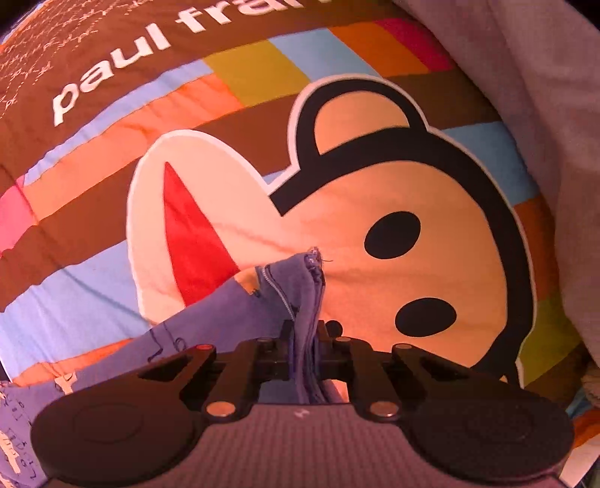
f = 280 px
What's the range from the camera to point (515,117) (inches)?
6.3 in.

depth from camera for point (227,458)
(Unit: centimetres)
4.5 cm.

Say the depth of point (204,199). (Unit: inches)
7.6 in.

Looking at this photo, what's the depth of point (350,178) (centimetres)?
19.5 cm.

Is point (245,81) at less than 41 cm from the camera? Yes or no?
Yes.

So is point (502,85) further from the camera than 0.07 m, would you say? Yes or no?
Yes.

